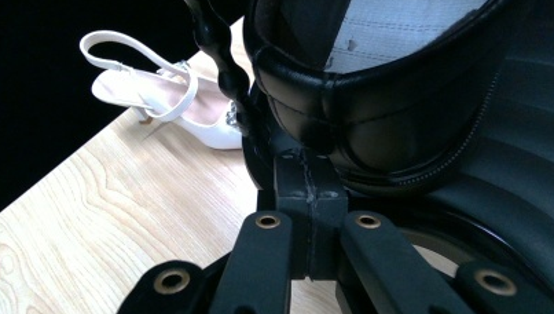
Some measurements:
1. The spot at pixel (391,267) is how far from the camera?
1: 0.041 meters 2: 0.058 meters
2
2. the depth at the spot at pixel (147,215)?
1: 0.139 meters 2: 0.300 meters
2
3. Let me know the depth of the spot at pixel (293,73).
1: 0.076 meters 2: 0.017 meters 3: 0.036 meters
1
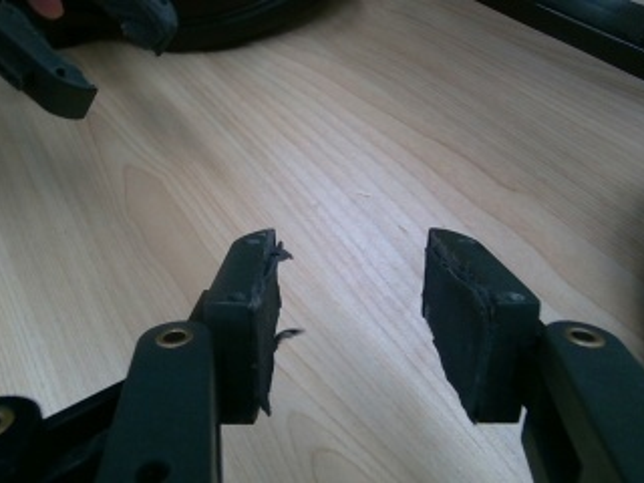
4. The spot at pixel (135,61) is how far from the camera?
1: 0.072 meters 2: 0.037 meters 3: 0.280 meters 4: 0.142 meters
3
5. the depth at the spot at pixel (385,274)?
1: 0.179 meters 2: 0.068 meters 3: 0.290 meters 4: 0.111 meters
1
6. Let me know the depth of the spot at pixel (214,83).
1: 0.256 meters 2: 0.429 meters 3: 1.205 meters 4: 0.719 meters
1
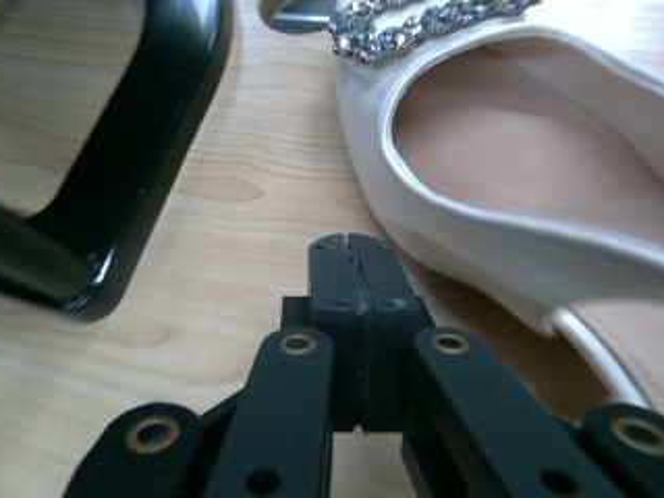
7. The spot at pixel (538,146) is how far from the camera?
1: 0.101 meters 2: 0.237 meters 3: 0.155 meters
3
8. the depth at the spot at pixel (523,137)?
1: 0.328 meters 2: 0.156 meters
2
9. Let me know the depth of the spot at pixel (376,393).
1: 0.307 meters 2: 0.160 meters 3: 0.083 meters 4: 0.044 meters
3
